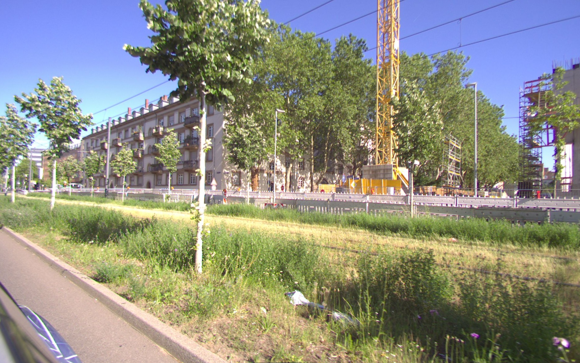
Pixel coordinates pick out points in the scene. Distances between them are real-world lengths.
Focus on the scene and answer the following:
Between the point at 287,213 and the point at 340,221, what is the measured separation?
2.74 metres

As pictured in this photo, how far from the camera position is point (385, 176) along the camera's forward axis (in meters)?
34.8

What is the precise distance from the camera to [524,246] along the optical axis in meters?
8.31

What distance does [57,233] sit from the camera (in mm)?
9395

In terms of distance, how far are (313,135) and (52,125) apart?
3030 centimetres

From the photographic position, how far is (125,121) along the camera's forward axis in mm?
64825

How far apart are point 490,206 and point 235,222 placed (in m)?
11.2

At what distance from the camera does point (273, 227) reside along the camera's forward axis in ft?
39.5

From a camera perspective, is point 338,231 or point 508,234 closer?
point 508,234

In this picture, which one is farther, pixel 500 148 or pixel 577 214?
pixel 500 148

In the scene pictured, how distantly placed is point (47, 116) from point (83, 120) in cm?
132

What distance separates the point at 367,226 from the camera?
11.8 metres

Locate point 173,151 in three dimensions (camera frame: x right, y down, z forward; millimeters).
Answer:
(-9503, -2358, 25508)

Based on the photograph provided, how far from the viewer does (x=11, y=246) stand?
24.8ft

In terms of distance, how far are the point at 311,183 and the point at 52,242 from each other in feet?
128

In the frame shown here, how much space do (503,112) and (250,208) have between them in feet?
234

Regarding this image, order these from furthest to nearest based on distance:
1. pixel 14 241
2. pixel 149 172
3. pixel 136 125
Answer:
pixel 136 125 > pixel 149 172 > pixel 14 241

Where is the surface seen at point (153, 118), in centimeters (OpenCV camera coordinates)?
(-2364, -1084, 5387)

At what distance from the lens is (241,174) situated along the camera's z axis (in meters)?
42.0

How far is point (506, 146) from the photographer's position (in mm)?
65538

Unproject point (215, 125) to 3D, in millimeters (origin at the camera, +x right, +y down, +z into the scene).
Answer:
(-9535, -7293, 40871)

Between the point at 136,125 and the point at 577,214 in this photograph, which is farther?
the point at 136,125

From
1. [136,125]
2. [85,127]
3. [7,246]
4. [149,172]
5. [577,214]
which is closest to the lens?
[7,246]
